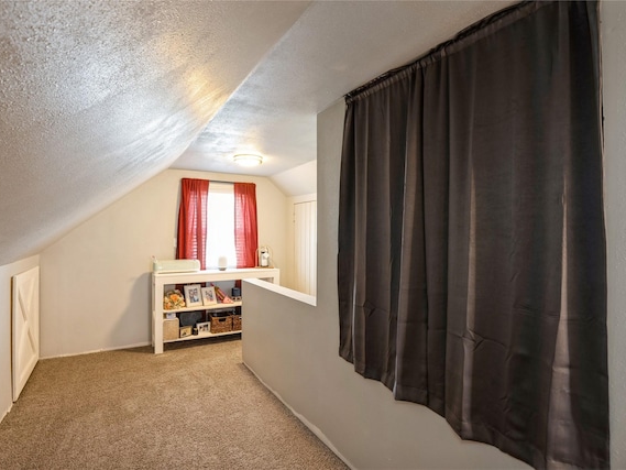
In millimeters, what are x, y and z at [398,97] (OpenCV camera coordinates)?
(394, -634, 1491)

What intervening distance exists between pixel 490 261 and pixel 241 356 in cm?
296

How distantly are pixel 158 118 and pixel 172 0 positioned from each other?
2.24 ft

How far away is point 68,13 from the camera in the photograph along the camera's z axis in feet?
1.32

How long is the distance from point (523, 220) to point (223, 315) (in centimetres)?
388

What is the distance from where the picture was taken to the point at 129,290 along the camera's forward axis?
377cm

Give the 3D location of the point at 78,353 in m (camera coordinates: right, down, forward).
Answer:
(-2.56, 1.29, 3.48)

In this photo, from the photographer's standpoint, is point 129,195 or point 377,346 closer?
point 377,346

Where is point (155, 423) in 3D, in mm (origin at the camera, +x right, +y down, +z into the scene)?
(-1092, 1303, 2221)

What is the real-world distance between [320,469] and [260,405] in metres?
0.79

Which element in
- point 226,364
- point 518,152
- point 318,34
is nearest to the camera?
point 518,152

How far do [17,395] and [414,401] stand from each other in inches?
117

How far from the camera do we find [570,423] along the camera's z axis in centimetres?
92

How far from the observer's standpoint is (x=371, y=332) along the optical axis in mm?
1635

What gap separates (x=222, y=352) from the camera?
357 cm

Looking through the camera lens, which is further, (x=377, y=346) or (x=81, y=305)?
(x=81, y=305)

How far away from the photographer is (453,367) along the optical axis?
4.03 ft

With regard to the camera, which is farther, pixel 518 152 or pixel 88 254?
pixel 88 254

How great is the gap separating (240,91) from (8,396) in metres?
2.74

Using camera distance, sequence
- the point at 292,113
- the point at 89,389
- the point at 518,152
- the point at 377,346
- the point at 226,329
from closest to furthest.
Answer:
the point at 518,152, the point at 377,346, the point at 292,113, the point at 89,389, the point at 226,329

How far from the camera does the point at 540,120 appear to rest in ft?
3.26

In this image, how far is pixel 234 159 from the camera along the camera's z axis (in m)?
3.33

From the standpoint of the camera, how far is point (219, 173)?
4.27m
